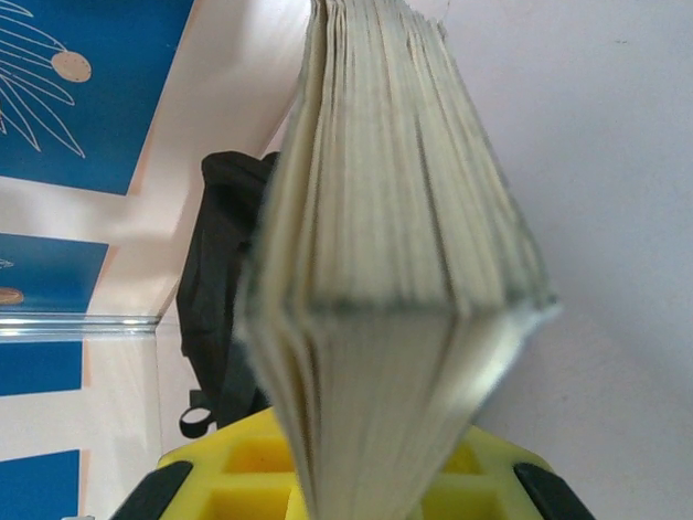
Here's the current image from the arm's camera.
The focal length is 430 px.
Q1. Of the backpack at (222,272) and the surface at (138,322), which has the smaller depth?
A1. the backpack at (222,272)

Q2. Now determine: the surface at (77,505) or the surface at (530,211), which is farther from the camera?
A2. the surface at (77,505)

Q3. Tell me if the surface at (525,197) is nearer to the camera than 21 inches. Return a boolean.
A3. true

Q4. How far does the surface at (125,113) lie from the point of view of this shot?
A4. 19.8 inches

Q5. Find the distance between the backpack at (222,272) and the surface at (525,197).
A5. 11.8 inches

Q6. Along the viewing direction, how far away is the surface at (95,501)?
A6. 29.0 inches

